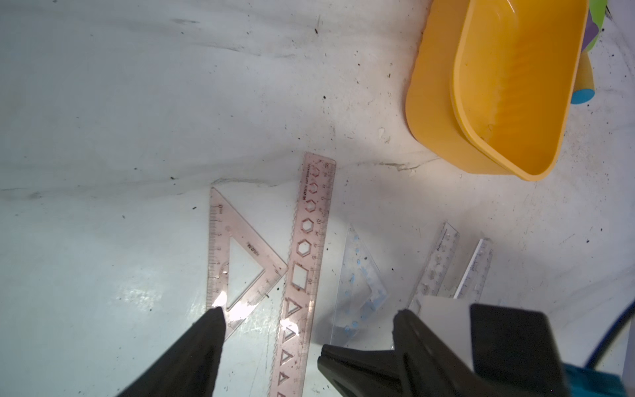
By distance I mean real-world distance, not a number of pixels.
point column 361, row 47 ↔ point column 530, row 325 distance:
9 inches.
the tub seen at column 433, row 103 ↔ the stencil ruler seen at column 310, row 240 distance:
6 inches.
more distant: the stencil ruler seen at column 310, row 240 or the set square seen at column 219, row 247:
The stencil ruler.
the tub seen at column 433, row 103 range from camera:
8 inches.
camera-nearest of point column 248, row 118 and point column 530, row 325:
Point column 530, row 325.
point column 147, row 169 depth from viewpoint:
6 inches.
